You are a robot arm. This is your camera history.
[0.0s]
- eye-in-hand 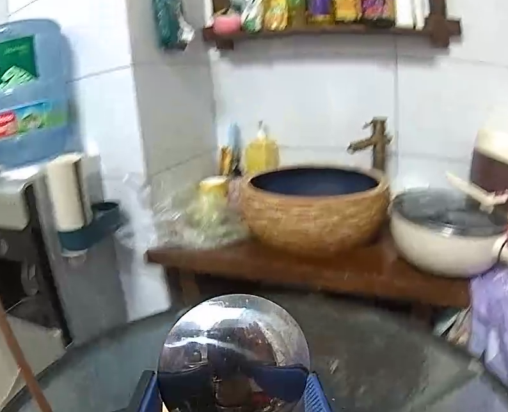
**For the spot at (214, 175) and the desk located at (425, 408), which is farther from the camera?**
spot at (214, 175)

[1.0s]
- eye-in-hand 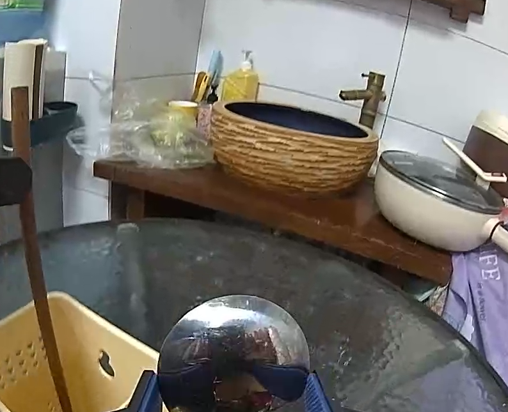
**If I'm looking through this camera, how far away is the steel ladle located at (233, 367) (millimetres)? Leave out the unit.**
113

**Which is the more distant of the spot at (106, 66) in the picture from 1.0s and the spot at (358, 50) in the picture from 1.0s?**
spot at (358, 50) in the picture from 1.0s

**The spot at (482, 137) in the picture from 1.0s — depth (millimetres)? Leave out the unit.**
817

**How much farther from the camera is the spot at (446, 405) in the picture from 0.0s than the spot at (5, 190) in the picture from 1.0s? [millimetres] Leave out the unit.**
320

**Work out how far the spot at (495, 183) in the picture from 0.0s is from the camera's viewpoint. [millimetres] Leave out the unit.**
831

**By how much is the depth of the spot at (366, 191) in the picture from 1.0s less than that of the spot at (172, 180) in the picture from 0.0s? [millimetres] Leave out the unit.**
160

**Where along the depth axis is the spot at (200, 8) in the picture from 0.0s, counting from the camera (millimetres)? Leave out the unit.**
1188

